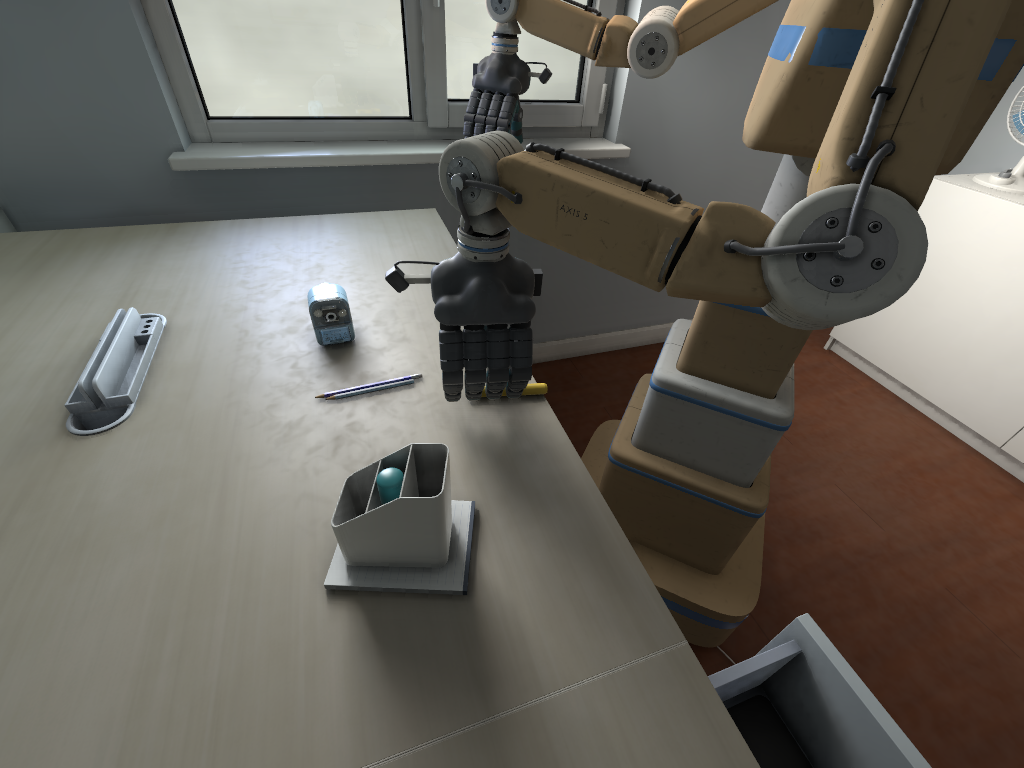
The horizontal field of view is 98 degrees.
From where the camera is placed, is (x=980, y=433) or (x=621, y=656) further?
(x=980, y=433)

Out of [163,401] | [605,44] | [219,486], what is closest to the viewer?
[219,486]

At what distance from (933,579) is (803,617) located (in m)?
1.26

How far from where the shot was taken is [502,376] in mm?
555

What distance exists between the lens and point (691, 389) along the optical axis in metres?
0.85

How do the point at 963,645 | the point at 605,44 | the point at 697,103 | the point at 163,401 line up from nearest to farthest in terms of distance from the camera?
the point at 163,401
the point at 605,44
the point at 963,645
the point at 697,103

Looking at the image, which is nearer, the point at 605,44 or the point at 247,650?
the point at 247,650

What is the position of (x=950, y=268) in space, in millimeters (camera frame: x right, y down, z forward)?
(1632, -430, 1670)

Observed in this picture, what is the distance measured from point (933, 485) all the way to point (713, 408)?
4.457 feet

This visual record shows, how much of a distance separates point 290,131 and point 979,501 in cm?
249.4

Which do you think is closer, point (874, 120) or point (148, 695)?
point (874, 120)

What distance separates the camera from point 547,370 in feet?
6.39

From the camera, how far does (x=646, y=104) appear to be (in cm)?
144.2

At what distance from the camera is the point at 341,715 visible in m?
0.37

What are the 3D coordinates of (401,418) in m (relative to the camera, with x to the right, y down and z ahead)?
(-0.155, 0.049, 0.631)

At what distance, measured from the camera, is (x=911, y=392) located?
190.1cm

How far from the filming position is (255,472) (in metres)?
0.55

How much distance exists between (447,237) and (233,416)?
0.69 m

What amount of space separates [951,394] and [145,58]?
273.7 cm

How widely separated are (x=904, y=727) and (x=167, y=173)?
2.22 meters

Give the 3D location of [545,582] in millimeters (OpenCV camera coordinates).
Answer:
(35, 205, 463)

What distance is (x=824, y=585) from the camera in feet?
4.17

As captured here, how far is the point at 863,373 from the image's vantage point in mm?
2068
